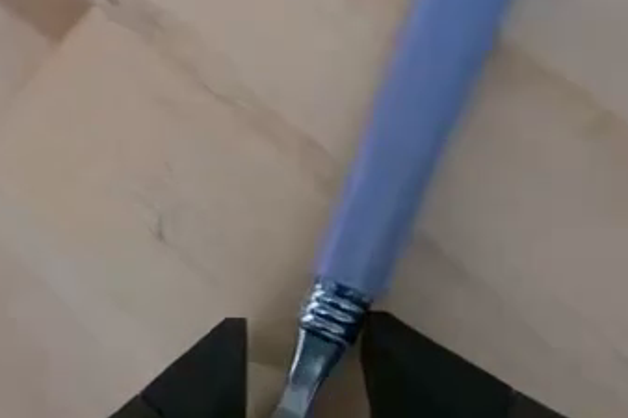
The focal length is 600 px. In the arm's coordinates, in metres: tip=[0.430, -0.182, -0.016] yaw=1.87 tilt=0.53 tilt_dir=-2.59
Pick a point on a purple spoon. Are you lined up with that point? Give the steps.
Purple spoon: at (391, 197)
Where the gripper would land: (314, 346)
Offset right in the image ≈ 0.013 m
Offset up in the image ≈ 0.021 m
Image right, in the arm's axes = (cos(yaw), sin(yaw)) = (cos(1.87), sin(1.87)) = (-0.295, 0.956)
Image up, in the arm's axes = (-sin(yaw), cos(yaw)) = (-0.956, -0.295)
Move = offset right × image right + offset up × image up = 0.013 × (-0.295, 0.956) + 0.021 × (-0.956, -0.295) = (-0.024, 0.006) m
Goal = tip + move = (0.430, -0.182) + (-0.024, 0.006) = (0.406, -0.176) m
Length of the move = √((-0.024)² + 0.006²) = 0.025 m
Lined up (within 0.02 m)? 0.025 ≥ 0.02, so no
